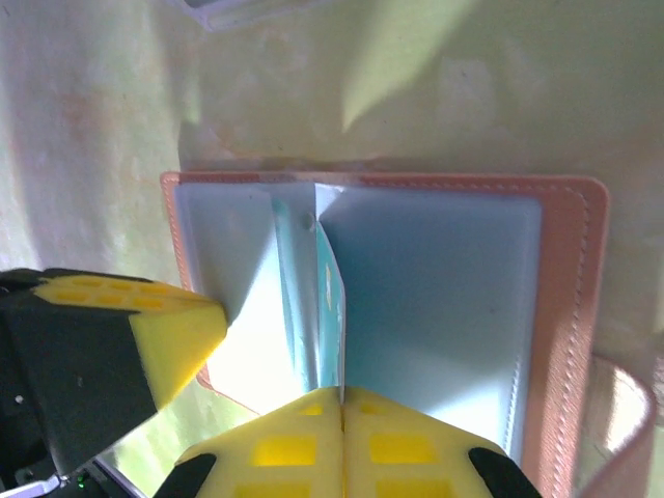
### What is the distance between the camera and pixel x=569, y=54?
The camera is separated from pixel x=569, y=54 by 7.9 cm.

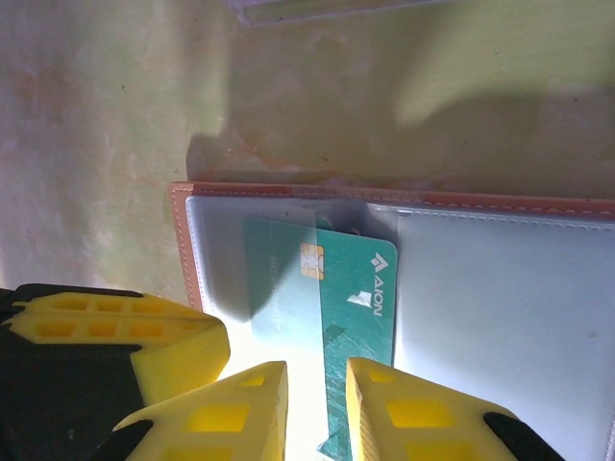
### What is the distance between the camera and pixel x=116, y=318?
The camera is separated from pixel x=116, y=318 by 12.0 cm.

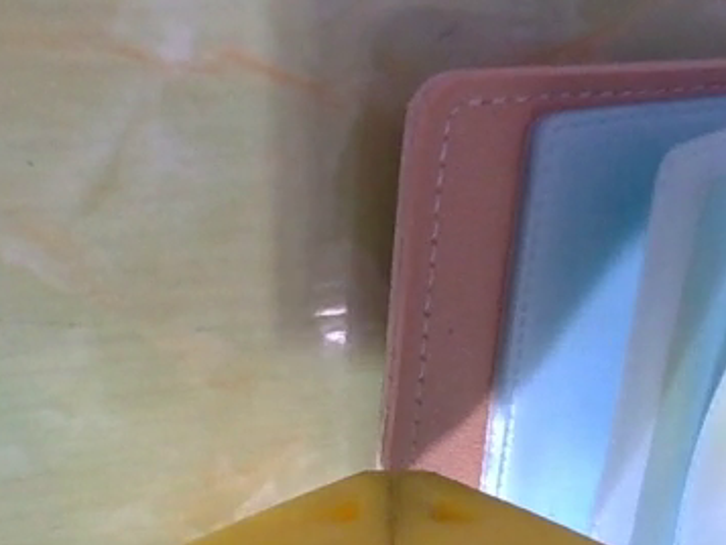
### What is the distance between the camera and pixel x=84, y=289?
The camera is separated from pixel x=84, y=289 by 7.9 cm.

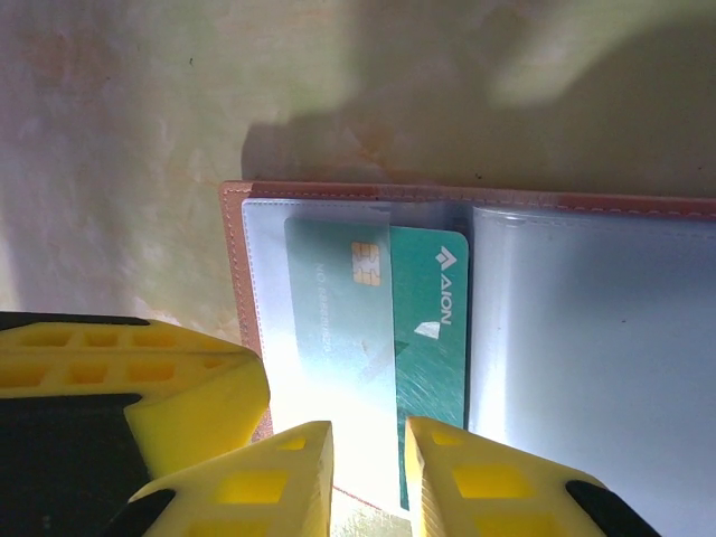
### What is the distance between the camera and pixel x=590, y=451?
The camera is separated from pixel x=590, y=451 by 9.1 cm.

